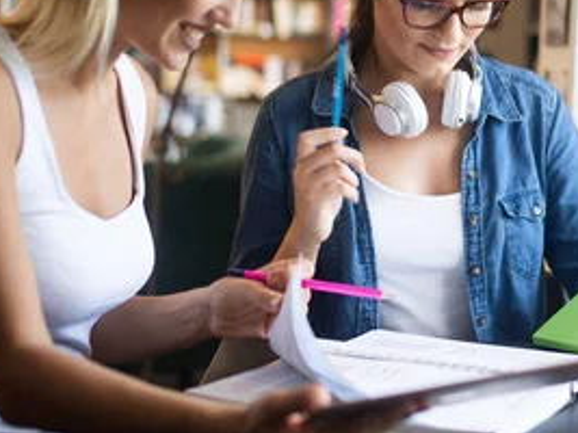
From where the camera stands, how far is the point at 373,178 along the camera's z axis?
5.60ft

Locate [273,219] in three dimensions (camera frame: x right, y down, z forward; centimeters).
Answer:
(-2, 0, 172)

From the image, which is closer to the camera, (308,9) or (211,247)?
(211,247)

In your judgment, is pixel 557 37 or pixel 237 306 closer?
pixel 237 306

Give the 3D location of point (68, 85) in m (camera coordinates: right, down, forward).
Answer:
(-0.24, -0.14, 1.26)

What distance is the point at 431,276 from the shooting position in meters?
1.67

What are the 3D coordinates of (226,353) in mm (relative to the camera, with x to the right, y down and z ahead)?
(-81, 181, 1534)

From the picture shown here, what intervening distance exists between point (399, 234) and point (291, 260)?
0.98ft

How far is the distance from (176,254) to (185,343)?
8.19ft

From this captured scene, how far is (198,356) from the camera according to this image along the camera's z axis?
159 inches

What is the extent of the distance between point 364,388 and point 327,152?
0.42 metres

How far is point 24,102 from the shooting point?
115cm

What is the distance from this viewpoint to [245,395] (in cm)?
109

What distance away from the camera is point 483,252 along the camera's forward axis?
5.50ft

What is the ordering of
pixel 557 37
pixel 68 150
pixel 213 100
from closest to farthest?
pixel 68 150 < pixel 557 37 < pixel 213 100

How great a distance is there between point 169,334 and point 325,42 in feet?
24.4

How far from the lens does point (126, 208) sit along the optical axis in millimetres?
1305

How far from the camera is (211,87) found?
27.9ft

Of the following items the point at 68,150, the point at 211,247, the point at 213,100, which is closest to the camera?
the point at 68,150

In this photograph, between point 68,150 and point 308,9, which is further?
point 308,9

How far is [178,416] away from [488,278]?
0.85 meters

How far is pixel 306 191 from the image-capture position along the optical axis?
144 cm

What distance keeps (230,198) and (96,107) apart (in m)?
2.58
